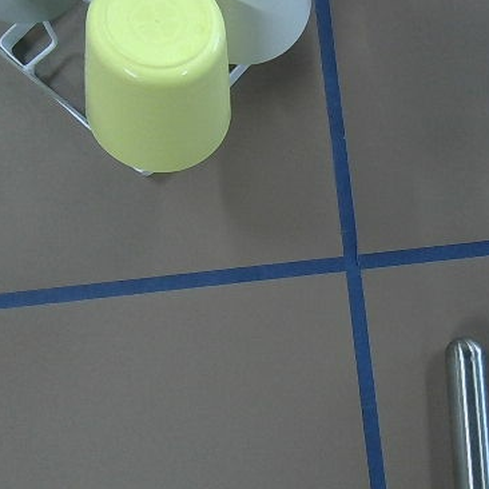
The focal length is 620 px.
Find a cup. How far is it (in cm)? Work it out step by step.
Position in the image: (156, 68)
Opposite edges: (86, 69), (227, 69)
Apparent size = 227 - 86 = 141 px
Physical size ≈ 6.1 cm
Depth = focal length * physical size / apparent size = 620 * 6.1 / 141 = 26.8 cm
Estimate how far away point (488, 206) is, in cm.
41.1
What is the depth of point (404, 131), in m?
0.415
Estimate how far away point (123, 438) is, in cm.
39.5
